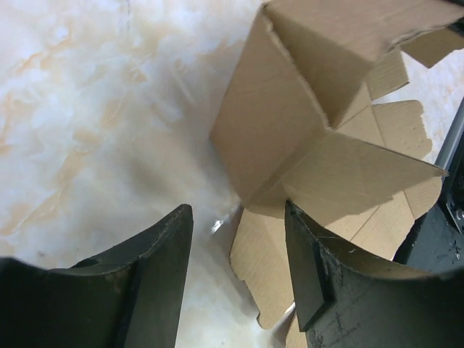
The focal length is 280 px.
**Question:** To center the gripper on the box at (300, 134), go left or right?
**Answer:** right

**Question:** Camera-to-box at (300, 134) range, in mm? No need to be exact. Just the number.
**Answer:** 108

